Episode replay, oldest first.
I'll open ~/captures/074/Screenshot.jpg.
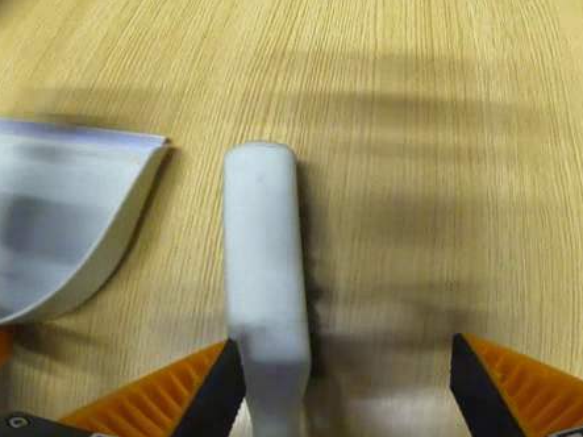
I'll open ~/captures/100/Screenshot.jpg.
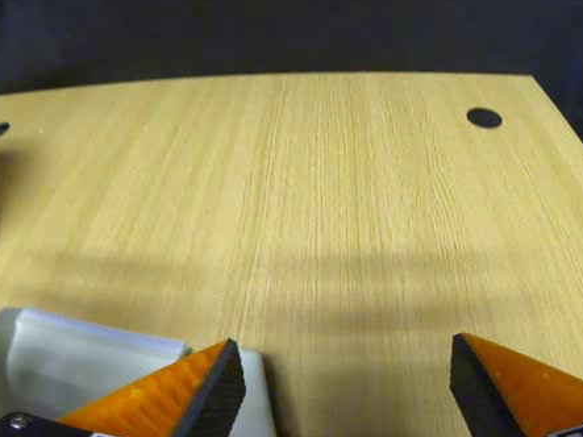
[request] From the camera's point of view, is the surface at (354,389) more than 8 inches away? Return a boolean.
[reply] true
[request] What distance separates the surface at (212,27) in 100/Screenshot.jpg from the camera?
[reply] Around 23.2 inches.
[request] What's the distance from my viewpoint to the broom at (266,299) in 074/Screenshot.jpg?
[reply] Estimated at 6.9 inches.
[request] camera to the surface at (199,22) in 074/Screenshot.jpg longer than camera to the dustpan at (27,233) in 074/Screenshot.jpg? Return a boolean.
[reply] true
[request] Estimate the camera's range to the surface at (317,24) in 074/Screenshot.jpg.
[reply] I'd estimate 10.4 inches.
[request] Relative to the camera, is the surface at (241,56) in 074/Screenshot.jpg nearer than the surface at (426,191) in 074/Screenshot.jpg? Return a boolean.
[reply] false
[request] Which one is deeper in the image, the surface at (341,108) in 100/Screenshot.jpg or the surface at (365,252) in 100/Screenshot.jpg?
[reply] The surface at (341,108) in 100/Screenshot.jpg is more distant.
